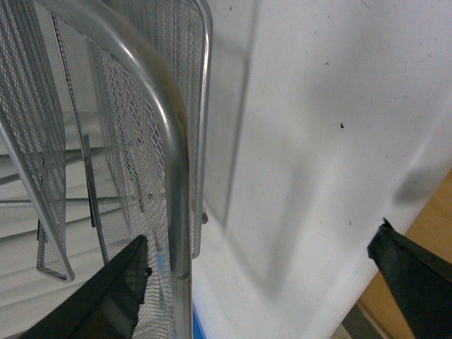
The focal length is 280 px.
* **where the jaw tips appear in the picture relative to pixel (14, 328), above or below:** above
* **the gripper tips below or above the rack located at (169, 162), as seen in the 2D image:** below
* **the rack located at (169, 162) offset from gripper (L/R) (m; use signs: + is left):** 0.023
